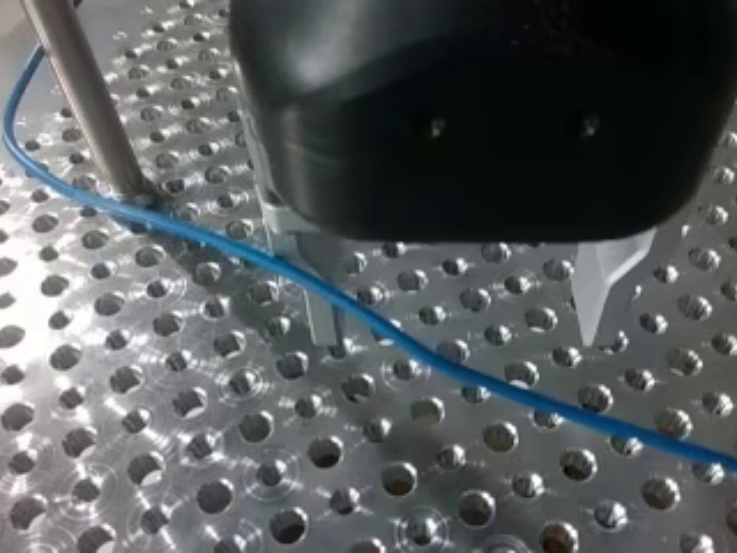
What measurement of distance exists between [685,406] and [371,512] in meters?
0.09

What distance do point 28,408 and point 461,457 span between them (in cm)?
11.6

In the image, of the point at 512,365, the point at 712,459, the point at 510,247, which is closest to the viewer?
the point at 712,459

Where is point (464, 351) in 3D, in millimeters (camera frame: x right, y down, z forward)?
(27, 21, 195)

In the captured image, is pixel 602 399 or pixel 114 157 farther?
pixel 114 157

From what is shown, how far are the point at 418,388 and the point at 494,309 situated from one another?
0.03 metres

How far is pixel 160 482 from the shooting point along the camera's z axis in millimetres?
177

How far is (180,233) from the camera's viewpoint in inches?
8.87

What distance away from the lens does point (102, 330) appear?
0.681 feet

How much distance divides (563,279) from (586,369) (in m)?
0.03

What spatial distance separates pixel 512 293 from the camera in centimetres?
20.6

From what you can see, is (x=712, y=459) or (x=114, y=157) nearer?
(x=712, y=459)

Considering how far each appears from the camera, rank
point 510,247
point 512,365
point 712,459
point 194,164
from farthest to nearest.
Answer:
point 194,164 > point 510,247 > point 512,365 > point 712,459

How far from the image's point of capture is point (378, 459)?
0.18 meters

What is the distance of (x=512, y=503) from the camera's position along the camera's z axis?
0.17m

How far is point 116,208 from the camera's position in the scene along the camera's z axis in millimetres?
233

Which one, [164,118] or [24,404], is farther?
[164,118]

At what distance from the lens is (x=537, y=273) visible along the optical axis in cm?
21.0

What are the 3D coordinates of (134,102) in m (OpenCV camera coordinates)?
(-0.088, -0.066, 0.275)

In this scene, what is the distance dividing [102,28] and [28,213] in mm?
108

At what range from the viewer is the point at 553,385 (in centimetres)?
18.6

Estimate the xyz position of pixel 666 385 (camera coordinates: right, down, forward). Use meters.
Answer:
(0.080, 0.029, 0.183)

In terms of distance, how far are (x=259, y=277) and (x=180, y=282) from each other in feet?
0.08
